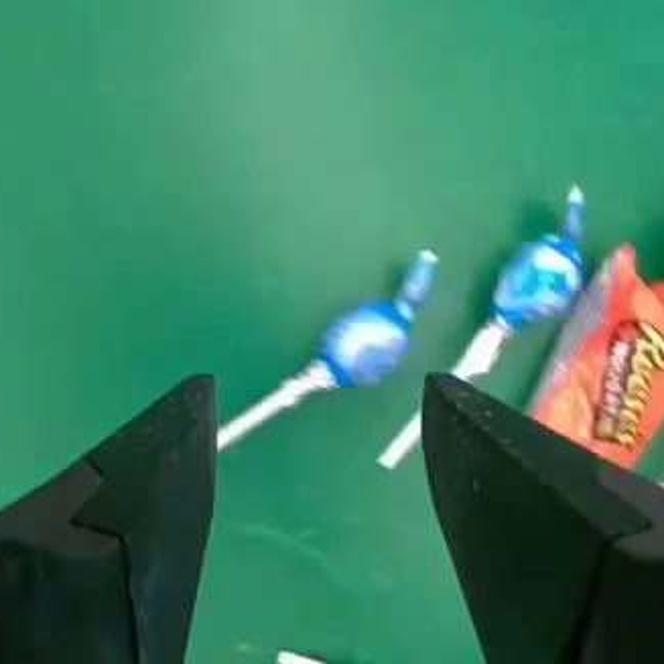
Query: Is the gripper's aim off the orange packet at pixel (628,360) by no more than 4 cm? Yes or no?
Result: no
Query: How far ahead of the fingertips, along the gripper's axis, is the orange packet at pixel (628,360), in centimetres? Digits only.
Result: 6.1
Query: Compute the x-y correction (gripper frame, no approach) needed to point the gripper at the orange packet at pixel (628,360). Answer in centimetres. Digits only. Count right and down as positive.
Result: (8.7, 2.0)
